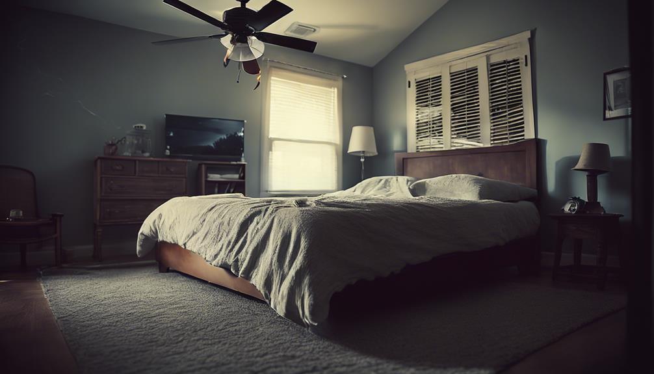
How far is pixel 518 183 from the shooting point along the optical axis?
4062 mm

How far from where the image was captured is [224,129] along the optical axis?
15.7 feet

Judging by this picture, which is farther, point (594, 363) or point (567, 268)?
point (567, 268)

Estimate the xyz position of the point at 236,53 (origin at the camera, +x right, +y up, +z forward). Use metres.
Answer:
(-0.67, 0.98, 3.12)

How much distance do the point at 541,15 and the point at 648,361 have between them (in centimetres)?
361

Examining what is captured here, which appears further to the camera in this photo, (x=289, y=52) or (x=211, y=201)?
(x=289, y=52)

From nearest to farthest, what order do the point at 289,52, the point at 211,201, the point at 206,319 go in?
the point at 206,319 → the point at 211,201 → the point at 289,52

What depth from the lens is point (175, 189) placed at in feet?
14.3

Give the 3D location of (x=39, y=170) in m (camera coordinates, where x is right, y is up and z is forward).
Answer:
(-2.75, 0.16, 4.04)

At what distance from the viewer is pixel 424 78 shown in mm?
5203

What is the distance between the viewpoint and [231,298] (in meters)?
2.54

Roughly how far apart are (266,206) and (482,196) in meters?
2.00

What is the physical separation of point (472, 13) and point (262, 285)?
13.5 feet

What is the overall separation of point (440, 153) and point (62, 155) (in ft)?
12.9

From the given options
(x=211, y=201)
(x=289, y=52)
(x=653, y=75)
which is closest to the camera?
(x=653, y=75)

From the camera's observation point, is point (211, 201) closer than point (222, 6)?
Yes

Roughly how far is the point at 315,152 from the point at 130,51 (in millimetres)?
2446

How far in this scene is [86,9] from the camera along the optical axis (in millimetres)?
4137

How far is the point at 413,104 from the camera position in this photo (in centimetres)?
534

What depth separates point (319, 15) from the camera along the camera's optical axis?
4.70 metres

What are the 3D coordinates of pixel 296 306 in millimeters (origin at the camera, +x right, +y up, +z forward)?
(-132, -510, 1799)

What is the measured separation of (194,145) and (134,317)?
276 cm

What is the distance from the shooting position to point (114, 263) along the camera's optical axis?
3900 millimetres
